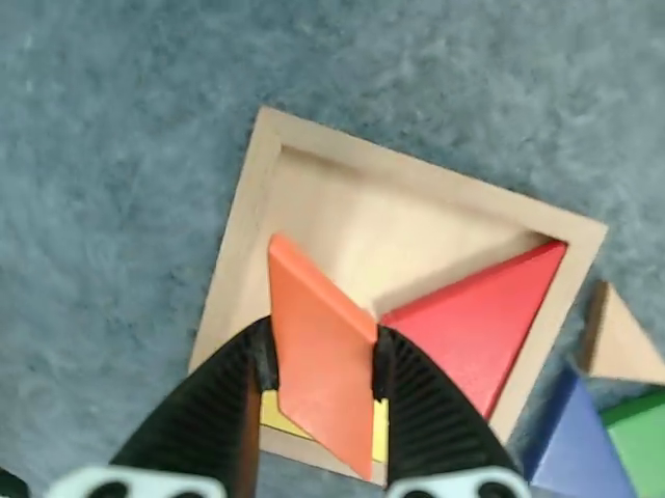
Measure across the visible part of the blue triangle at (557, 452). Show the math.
Actual span ≈ 3.2 cm
Opposite edges: (525, 467), (605, 430)
Span in the image = √((605 − 525)² + (467 − 430)²) = 88 px
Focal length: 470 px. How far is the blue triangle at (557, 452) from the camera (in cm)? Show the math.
Distance from the camera = focal length × actual span ÷ span in the image = 470 × 3.2 ÷ 88 = 17.1 cm
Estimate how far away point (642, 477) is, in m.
0.174
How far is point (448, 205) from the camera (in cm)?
16.2
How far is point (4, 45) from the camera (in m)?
0.157
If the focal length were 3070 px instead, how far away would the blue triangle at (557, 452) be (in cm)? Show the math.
Distance from the camera = focal length × actual span ÷ span in the image = 3070 × 3.2 ÷ 88 = 111.6 cm
